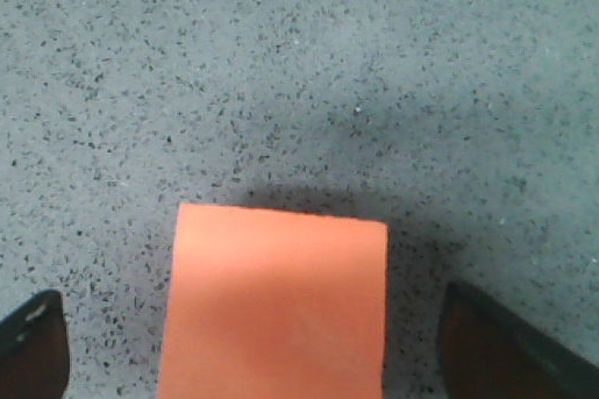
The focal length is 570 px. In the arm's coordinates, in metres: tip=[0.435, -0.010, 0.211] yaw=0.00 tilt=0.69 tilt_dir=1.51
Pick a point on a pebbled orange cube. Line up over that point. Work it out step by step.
Pebbled orange cube: at (275, 336)
Going straight down, the gripper lands at: (259, 338)
Error right in the picture ≈ 0.004 m
Error up in the picture ≈ 0.001 m
Picture right, in the arm's axes = (cos(yaw), sin(yaw)) = (cos(0.00), sin(0.00)) = (1.000, 0.000)
Picture up, in the arm's axes = (-sin(yaw), cos(yaw)) = (0.000, 1.000)
Move = error right * picture right + error up * picture up = 0.004 * (1.000, 0.000) + 0.001 * (0.000, 1.000) = (0.004, 0.001) m
Target = tip + move = (0.435, -0.010) + (0.004, 0.001) = (0.439, -0.009) m
Distance to move = sqrt(0.004^2 + 0.001^2) = 0.004 m
Lined up to begin with (within 0.02 m)? 0.004 < 0.02, so yes
